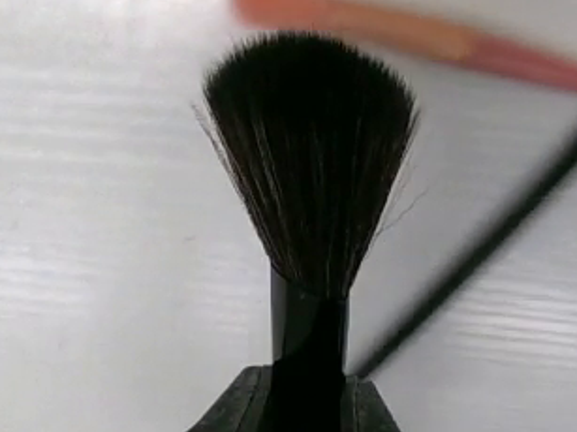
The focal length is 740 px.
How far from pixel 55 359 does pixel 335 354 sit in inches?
6.20

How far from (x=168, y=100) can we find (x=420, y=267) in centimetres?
9.6

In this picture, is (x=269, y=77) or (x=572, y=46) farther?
(x=572, y=46)

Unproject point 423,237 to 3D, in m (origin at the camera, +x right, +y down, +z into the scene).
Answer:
(0.045, 0.007, 0.243)

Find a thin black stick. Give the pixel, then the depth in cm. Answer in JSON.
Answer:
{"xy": [508, 226], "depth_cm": 24.2}

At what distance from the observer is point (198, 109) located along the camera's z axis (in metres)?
0.228

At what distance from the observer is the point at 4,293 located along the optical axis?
246 mm

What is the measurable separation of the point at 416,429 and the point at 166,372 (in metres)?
0.094

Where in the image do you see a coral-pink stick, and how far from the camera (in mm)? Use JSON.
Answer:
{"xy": [395, 29], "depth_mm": 221}

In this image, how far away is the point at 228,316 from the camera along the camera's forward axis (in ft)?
0.822

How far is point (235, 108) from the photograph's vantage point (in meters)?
0.109

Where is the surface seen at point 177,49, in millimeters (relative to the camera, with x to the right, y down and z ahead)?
(-32, -47, 223)

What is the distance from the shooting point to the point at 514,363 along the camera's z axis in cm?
25.9

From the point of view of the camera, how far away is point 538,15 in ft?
0.726

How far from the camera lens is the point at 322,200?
11.1 centimetres

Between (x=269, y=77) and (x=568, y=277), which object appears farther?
(x=568, y=277)

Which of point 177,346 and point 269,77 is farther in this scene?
point 177,346

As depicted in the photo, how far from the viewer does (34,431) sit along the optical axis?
26.3cm

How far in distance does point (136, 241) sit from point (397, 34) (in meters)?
0.103
